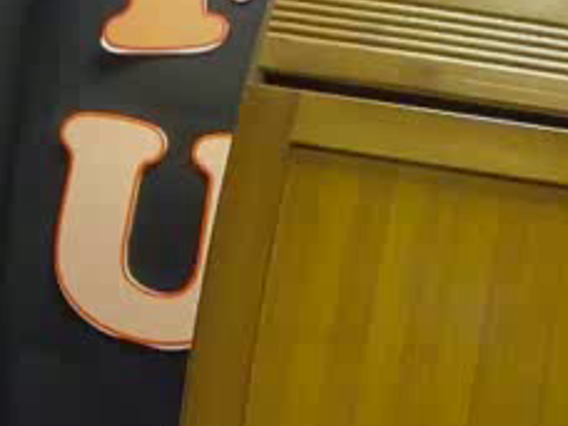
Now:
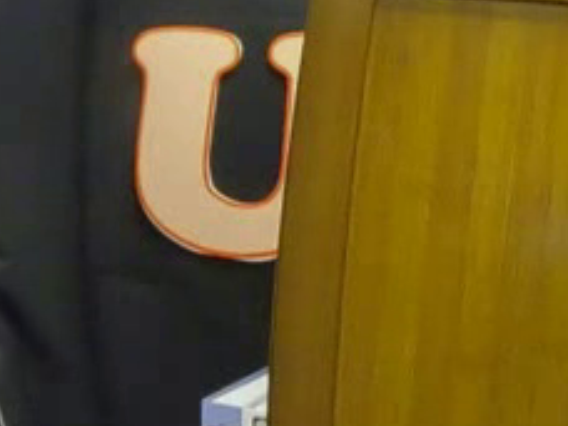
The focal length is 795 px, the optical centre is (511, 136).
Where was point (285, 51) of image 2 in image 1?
[210, 151]
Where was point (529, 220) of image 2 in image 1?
[418, 367]
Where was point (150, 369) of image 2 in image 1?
out of view
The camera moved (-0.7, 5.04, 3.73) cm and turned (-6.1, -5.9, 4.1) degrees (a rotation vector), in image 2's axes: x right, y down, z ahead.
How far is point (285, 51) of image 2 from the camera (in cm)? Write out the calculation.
Same point in image 1: (210, 151)
Lens distortion: too large to triangulate
Depth ≈ 89.8 cm
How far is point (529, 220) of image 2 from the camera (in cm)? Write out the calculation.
Same point in image 1: (418, 367)
Lens distortion: too large to triangulate
Depth ≈ 37.6 cm
